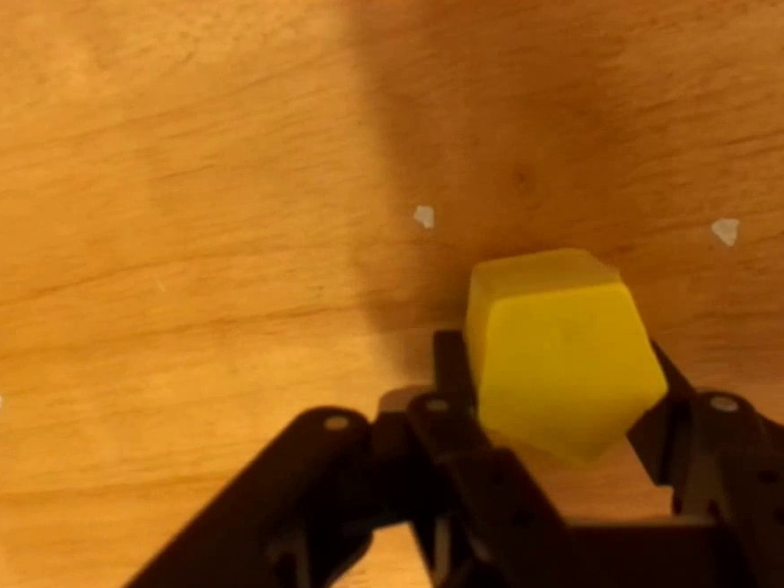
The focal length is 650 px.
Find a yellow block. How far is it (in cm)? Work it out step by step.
Pixel: (570, 362)
Endpoints: (471, 372), (649, 342)
Size in the image = sqrt((649 - 471)^2 + (372 - 342)^2) = 181 px
Real size: about 3.7 cm
Depth = focal length * real size / size in the image = 650 * 3.7 / 181 = 13.3 cm
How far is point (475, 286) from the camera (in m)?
0.154
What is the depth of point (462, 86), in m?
0.159
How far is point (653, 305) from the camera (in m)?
0.171
